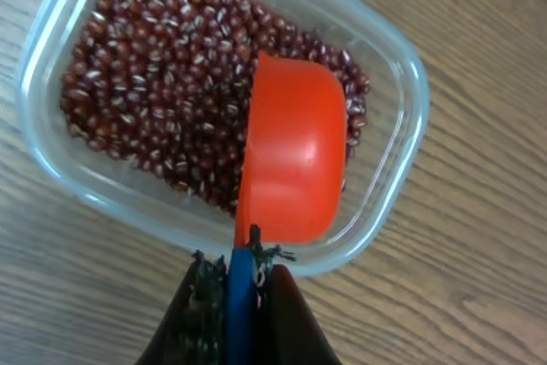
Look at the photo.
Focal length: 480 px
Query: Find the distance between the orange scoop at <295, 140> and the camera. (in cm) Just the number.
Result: 12.8
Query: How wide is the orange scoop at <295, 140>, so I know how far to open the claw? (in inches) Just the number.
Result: 1.1
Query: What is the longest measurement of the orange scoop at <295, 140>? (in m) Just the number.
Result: 0.054
